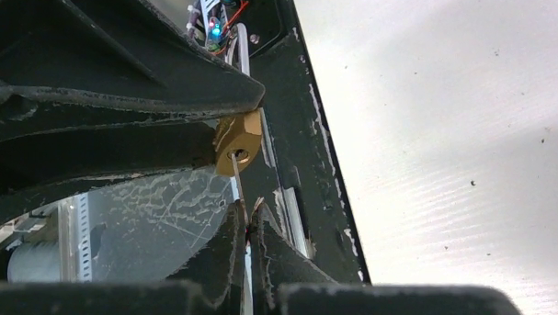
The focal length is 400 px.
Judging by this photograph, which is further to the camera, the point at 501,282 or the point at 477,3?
the point at 477,3

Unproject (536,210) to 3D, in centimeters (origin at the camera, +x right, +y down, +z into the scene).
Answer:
(16.6, 3.5, 26.6)

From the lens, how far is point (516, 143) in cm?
27.8

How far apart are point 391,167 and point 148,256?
34.9cm

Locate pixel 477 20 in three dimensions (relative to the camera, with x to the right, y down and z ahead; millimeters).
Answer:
(147, -102, 306)

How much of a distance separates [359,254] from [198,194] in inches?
8.54

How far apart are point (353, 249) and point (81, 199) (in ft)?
1.709

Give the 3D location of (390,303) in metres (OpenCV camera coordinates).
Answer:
(0.009, 0.012, 0.034)

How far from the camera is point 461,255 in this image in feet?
0.946

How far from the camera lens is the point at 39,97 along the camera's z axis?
0.100m

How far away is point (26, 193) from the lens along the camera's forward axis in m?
0.127

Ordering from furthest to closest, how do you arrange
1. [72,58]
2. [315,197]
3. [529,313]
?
[315,197] → [529,313] → [72,58]

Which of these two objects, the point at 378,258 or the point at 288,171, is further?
the point at 288,171

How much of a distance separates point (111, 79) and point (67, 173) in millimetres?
38

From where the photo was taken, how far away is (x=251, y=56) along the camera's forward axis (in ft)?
1.456

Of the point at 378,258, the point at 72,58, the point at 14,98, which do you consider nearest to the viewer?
the point at 14,98

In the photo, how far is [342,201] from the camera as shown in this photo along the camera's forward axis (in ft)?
1.161

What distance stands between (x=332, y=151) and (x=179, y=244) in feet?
0.767

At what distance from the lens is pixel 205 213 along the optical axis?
18.09 inches

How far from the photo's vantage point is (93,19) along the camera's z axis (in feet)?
0.439

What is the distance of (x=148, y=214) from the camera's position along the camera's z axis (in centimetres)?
53.2

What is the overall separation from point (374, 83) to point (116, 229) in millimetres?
435

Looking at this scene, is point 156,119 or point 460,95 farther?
point 460,95
